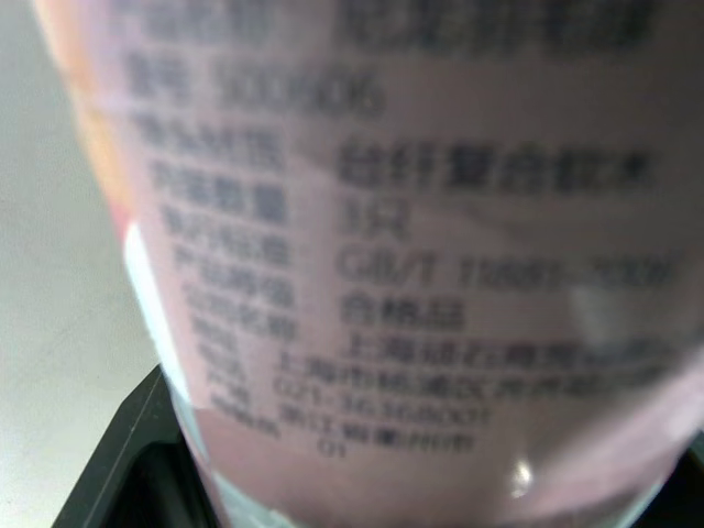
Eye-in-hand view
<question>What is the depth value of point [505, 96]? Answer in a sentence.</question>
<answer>The distance from the camera to point [505, 96] is 42 millimeters.</answer>
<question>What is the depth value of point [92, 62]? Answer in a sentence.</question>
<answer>The distance from the camera to point [92, 62] is 54 millimeters.</answer>
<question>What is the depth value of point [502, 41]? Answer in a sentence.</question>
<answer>The distance from the camera to point [502, 41] is 40 millimeters.</answer>
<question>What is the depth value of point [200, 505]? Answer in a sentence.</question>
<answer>The distance from the camera to point [200, 505] is 67 millimeters.</answer>
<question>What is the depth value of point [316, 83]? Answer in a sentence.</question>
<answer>The distance from the camera to point [316, 83] is 44 millimeters.</answer>
